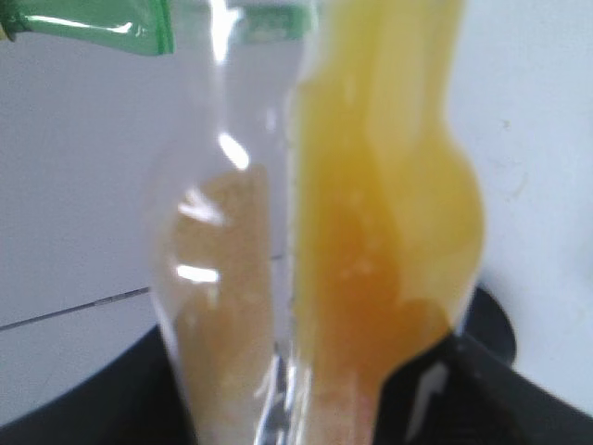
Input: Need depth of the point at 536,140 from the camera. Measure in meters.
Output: Maybe 0.22 m.
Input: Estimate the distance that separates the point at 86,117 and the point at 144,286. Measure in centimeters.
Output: roughly 14 cm
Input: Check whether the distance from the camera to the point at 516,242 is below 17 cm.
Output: no
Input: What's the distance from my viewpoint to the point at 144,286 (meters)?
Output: That's 0.38 m.
